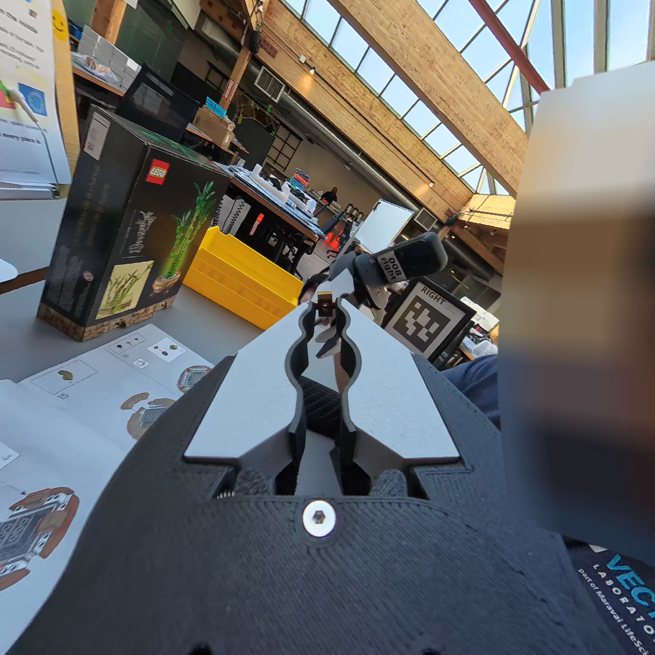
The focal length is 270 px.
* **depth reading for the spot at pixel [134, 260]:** 0.35 m
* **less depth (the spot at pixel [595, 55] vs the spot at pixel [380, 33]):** the spot at pixel [380, 33]
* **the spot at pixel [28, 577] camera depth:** 0.19 m
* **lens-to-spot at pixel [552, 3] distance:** 4.42 m
